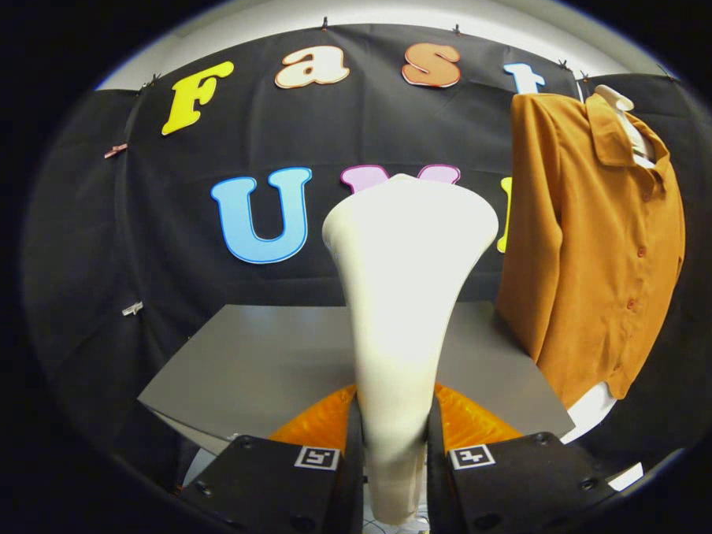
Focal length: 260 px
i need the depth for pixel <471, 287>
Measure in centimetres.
82.4cm
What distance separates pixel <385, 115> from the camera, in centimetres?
65.5cm
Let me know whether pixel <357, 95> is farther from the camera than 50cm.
yes
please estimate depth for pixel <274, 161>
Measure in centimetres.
70.0cm
